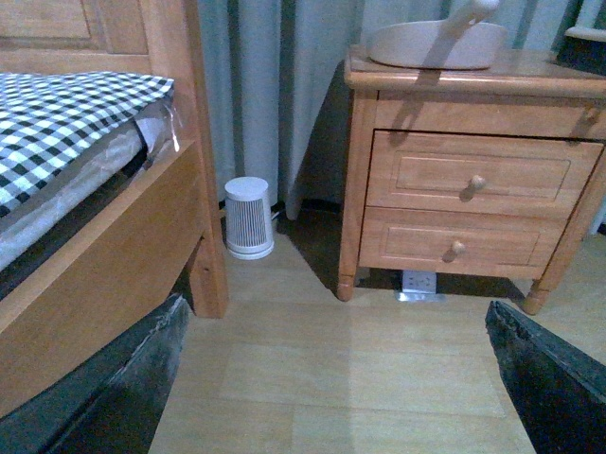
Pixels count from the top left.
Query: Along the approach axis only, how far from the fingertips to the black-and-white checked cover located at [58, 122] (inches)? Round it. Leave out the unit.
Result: 11
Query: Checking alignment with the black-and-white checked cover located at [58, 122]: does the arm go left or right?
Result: left
